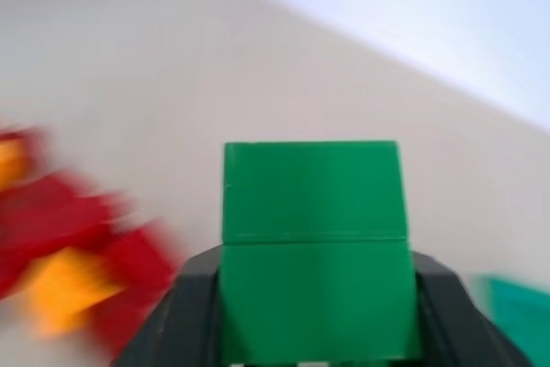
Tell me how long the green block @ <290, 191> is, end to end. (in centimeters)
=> About 3.1 centimeters
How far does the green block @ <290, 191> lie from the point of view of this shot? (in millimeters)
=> About 77 millimeters
